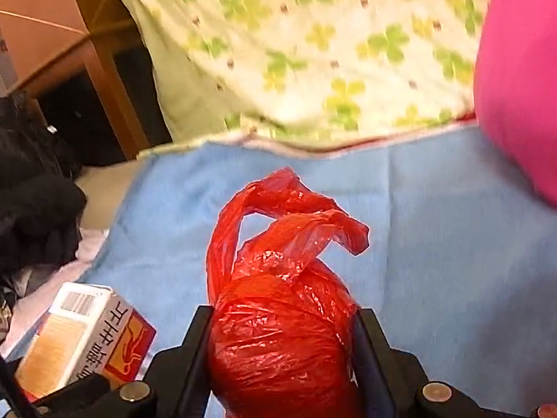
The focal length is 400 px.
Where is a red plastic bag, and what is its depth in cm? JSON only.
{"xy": [282, 310], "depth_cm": 10.4}
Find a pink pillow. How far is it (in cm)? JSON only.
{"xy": [539, 72], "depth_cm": 32.9}
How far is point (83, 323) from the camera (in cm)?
17.8
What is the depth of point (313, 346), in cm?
9.9
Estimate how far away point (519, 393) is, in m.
0.211
